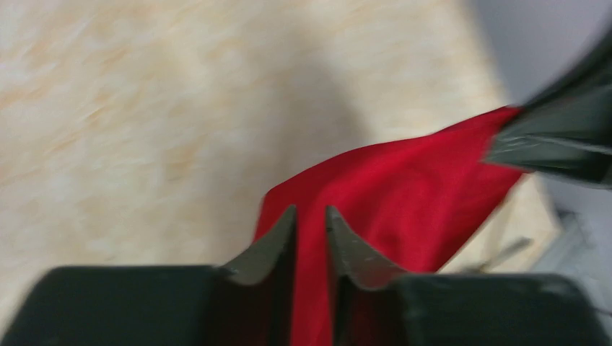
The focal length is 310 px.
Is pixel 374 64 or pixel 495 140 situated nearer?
pixel 495 140

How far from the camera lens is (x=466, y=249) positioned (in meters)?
0.514

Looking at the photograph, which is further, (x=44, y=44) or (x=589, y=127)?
(x=44, y=44)

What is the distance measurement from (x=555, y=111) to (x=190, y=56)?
1.146ft

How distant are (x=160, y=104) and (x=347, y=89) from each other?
9.56 inches

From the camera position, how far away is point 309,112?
16.36 inches

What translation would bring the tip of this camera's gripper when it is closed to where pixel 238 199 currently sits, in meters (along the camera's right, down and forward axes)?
(-0.086, 0.012, 0.222)

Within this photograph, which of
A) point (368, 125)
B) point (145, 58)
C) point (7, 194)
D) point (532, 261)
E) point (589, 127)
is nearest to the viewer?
point (589, 127)

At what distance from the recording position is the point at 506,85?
59.2 centimetres

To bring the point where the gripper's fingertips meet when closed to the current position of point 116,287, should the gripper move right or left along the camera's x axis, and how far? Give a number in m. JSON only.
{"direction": "left", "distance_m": 0.020}

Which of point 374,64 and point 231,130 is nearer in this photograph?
point 231,130

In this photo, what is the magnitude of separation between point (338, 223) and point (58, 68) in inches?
13.69

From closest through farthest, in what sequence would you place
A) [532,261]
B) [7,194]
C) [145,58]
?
[7,194] < [145,58] < [532,261]

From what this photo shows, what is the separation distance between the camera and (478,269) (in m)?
0.520

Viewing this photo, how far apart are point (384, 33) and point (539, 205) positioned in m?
0.450

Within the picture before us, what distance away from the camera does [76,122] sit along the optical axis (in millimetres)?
311

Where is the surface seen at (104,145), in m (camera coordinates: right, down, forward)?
(-0.214, -0.029, 0.319)

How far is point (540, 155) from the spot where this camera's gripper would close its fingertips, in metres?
0.159

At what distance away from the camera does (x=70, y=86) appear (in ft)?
1.020

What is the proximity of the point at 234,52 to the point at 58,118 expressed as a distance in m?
0.197

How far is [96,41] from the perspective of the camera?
0.322 meters

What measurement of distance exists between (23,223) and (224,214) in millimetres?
184

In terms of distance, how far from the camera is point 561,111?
0.596 ft

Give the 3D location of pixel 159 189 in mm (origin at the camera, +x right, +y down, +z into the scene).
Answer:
(-164, 18, 338)

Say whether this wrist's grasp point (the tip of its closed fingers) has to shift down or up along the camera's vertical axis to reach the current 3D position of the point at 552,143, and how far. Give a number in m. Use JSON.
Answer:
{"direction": "up", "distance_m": 0.038}

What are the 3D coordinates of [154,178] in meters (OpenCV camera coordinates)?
(-0.169, 0.006, 0.336)

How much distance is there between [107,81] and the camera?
0.324 m
